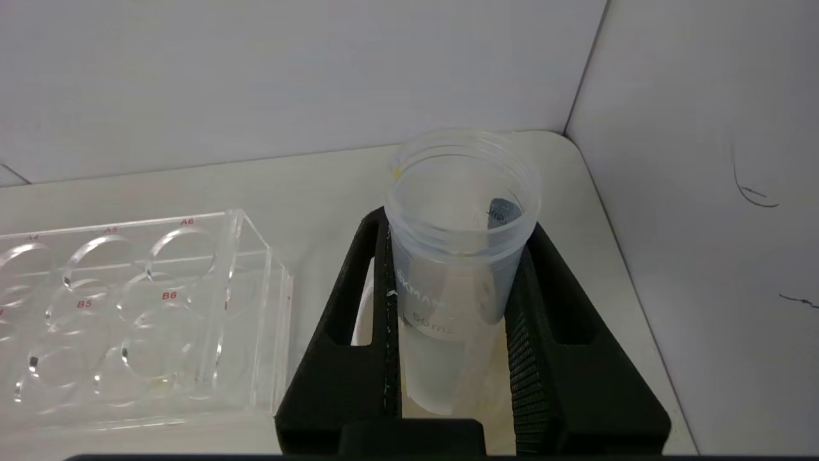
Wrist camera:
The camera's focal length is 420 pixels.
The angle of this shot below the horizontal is 58°.
